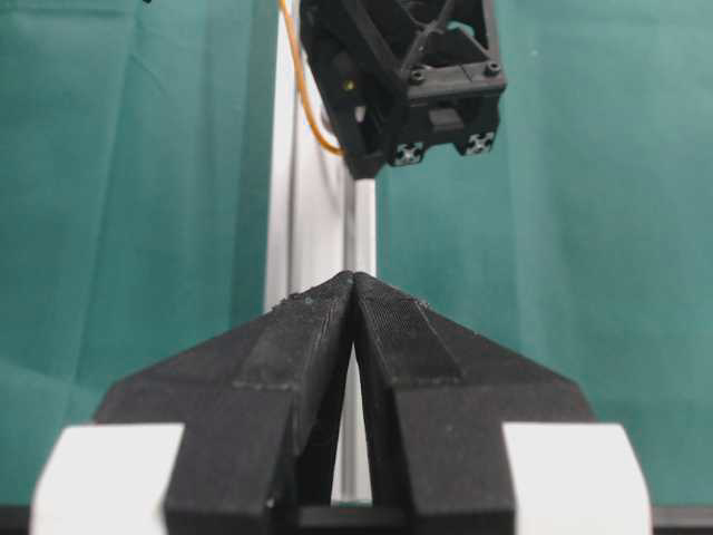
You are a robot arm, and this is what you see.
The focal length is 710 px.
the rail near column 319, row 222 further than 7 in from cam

Yes.

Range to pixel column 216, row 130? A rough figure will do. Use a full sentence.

Looking through the camera, pixel column 216, row 130 is about 17 in away.

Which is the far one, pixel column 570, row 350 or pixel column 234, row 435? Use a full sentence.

Depth comparison of pixel column 570, row 350 and pixel column 234, row 435: the farther is pixel column 570, row 350.

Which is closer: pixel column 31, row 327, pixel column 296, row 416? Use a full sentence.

Comparing pixel column 31, row 327 and pixel column 296, row 416, the smaller distance from the camera belongs to pixel column 296, row 416.

